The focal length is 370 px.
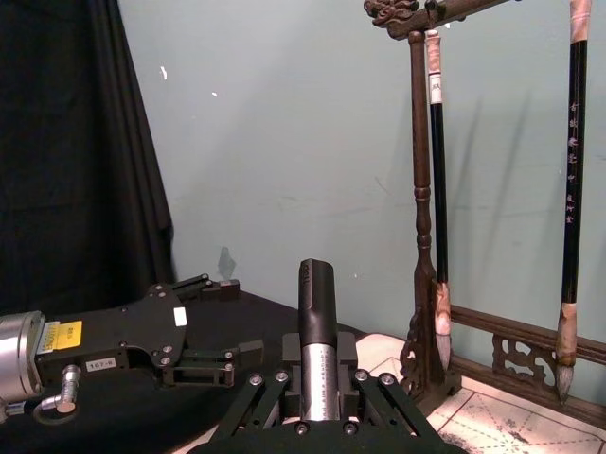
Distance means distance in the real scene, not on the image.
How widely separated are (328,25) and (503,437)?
482 mm

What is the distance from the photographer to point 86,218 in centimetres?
82.8

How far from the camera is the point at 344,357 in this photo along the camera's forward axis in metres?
0.15

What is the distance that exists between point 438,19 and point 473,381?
1.107ft

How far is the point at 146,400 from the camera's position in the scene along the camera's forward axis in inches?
16.17

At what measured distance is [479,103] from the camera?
1.179 feet

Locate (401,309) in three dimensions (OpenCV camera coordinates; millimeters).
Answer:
(129, 106, 478)

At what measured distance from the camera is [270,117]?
0.58m

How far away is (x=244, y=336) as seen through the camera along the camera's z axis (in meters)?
0.55

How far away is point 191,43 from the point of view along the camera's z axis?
0.69m

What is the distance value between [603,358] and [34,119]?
945 millimetres

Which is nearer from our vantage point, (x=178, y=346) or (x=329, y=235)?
(x=178, y=346)

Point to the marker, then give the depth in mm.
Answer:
(317,322), 161 mm

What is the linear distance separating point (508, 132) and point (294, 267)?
376mm

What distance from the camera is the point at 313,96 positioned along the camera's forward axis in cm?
51.5

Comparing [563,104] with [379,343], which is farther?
[379,343]

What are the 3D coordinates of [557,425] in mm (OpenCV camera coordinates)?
(215, 166, 310)

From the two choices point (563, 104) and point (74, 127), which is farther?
point (74, 127)
